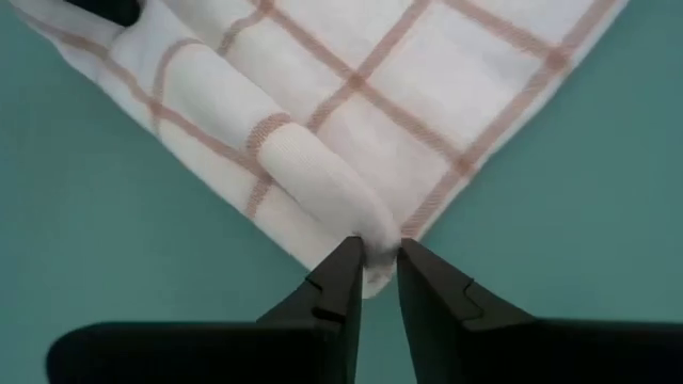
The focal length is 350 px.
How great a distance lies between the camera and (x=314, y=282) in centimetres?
7.3

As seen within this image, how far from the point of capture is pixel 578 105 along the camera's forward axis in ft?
0.508

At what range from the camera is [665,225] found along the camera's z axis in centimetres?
15.0

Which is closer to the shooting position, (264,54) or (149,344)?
(149,344)

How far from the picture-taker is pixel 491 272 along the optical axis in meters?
0.163

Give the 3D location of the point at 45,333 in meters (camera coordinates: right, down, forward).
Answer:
(-0.181, 0.085, 0.207)

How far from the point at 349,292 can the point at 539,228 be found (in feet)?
0.421

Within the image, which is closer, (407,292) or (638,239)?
(407,292)

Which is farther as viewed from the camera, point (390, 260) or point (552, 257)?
point (552, 257)

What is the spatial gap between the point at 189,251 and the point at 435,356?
15.7 centimetres

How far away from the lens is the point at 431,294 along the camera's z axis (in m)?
0.073

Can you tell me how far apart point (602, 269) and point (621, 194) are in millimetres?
35

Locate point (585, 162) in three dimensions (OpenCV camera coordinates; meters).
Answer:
(0.110, -0.014, 0.157)

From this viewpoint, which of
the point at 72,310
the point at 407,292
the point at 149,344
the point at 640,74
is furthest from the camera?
the point at 72,310

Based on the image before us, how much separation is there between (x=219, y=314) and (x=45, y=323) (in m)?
0.120

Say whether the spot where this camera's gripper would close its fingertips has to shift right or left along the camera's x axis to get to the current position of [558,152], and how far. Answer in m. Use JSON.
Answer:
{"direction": "right", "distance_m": 0.088}

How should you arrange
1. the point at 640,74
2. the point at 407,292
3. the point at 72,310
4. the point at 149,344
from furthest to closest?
the point at 72,310
the point at 640,74
the point at 407,292
the point at 149,344

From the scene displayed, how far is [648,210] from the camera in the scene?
152 mm

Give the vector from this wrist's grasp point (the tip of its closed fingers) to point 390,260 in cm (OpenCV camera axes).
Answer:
(0.4, 0.4, 0.5)

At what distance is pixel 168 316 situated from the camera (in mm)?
188

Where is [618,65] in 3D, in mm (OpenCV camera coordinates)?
(121, -56, 151)

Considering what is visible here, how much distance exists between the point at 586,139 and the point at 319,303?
0.154 m

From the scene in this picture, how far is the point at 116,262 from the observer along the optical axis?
0.200 m

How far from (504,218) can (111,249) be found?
217 millimetres

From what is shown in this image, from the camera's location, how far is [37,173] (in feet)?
0.702

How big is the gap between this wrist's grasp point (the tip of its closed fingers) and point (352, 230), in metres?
0.013

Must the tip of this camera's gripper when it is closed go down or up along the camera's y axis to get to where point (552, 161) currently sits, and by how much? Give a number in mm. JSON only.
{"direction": "up", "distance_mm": 33}
